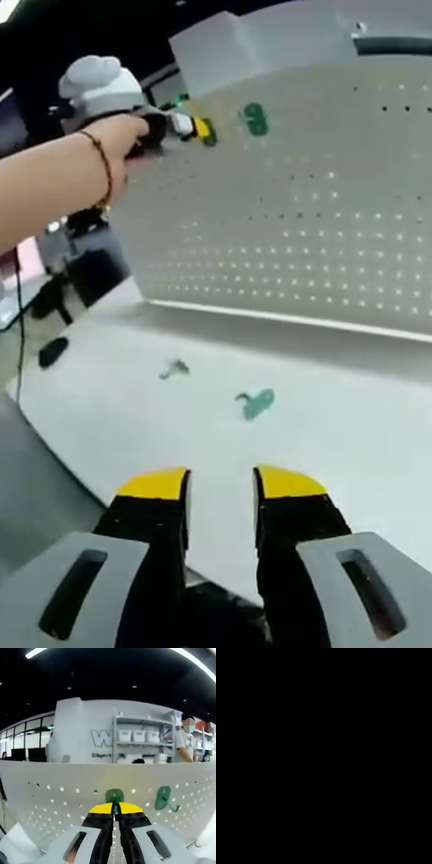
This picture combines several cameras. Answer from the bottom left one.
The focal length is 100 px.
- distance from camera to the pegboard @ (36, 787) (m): 0.126
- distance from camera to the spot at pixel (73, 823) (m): 0.131
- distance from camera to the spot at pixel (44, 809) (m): 0.130
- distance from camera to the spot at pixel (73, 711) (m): 2.304
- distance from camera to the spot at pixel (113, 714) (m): 2.500
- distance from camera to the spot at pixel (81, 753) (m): 2.611
